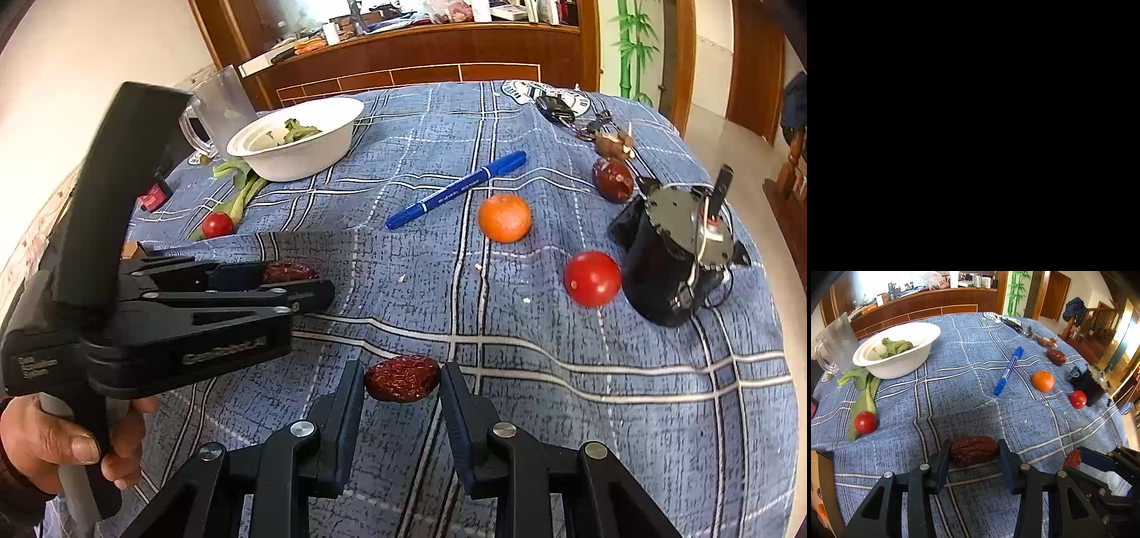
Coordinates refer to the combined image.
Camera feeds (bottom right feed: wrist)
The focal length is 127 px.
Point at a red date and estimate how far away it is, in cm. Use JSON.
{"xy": [973, 450], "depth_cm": 10.4}
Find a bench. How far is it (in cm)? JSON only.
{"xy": [955, 394], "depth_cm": 15.7}
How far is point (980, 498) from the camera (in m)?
0.099
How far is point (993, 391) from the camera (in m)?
0.163
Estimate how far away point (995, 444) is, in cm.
11.2
